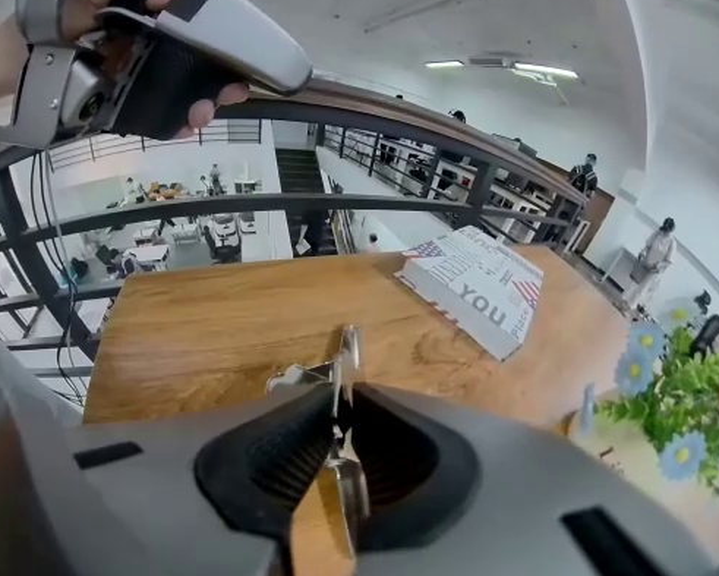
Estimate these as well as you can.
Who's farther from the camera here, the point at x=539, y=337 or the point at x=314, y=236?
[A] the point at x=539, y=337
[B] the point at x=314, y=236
B
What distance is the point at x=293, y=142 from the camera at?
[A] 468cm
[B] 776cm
A
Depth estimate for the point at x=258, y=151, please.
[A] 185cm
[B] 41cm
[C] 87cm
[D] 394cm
D
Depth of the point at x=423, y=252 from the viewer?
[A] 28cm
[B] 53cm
A
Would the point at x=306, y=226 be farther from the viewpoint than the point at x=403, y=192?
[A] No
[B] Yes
B
